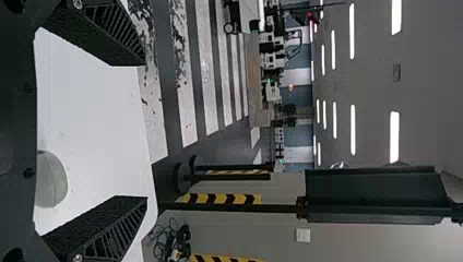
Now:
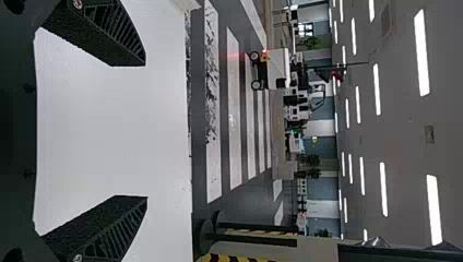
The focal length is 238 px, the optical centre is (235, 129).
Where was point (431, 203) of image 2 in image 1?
[393, 137]
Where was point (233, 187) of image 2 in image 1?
[209, 133]
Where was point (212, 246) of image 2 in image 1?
[191, 187]
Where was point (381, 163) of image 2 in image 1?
[352, 106]
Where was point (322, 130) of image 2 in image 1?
[299, 79]
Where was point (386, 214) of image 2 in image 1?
[353, 153]
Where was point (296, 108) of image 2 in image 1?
[272, 56]
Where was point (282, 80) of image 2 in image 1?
[255, 21]
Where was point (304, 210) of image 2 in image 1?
[281, 156]
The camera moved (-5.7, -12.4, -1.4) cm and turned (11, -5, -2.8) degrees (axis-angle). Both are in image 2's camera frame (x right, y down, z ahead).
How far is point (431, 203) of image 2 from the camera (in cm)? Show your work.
Match in image 1: (393, 137)
Lens distortion: small
Without the rotation = (393, 137) rotated by (-11, 5, 2.8) degrees = (428, 195)
Parallax in y = 195 - 203 = -8 px, too small to triangulate
Depth by eye ~ 332.7 cm
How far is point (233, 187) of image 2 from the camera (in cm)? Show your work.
Match in image 1: (209, 133)
Lens distortion: small
Without the rotation = (209, 133) rotated by (-11, 5, 2.8) degrees = (228, 178)
Parallax in y = 178 - 187 = -9 px, too small to triangulate
Depth by eye ~ 324.3 cm
